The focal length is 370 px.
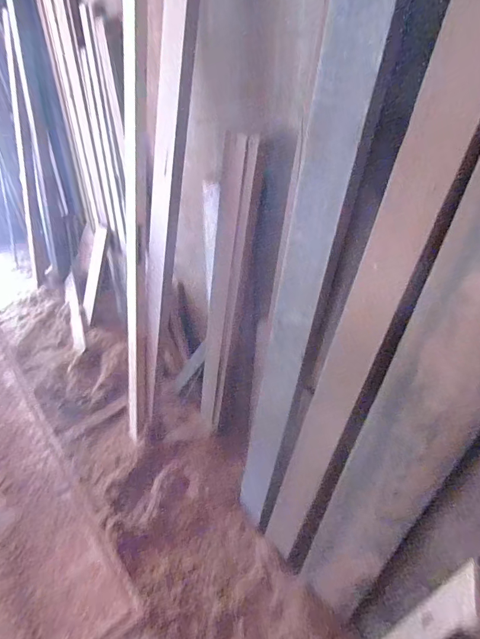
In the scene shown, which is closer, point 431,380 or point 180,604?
point 431,380

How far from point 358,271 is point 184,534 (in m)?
1.079

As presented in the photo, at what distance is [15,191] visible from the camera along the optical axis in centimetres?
216.9

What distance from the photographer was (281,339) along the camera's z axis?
90.1 centimetres

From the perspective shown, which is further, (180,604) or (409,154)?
(180,604)

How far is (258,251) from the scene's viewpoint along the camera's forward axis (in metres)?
1.011

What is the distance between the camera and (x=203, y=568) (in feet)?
3.885

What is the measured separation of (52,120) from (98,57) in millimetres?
542

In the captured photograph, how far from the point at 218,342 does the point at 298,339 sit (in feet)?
1.649

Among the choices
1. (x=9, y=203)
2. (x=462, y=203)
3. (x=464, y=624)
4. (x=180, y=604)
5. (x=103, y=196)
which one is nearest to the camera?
(x=462, y=203)

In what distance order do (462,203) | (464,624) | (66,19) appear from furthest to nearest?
(66,19) > (464,624) > (462,203)

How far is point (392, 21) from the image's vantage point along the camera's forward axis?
49.7 centimetres

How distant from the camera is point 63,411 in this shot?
158.2 cm

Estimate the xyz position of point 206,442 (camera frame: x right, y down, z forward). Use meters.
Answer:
(-0.128, 0.471, 1.418)

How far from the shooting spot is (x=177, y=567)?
1.194m

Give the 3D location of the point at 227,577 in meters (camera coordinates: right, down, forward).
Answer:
(-0.038, 0.805, 1.155)

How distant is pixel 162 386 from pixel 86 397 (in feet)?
1.186

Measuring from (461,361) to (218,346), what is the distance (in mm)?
851

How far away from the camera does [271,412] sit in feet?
3.406

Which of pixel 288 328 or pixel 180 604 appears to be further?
pixel 180 604

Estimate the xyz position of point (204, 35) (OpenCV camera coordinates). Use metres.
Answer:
(-0.087, -0.690, 0.897)

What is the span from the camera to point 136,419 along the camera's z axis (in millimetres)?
1422

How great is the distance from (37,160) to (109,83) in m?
0.707
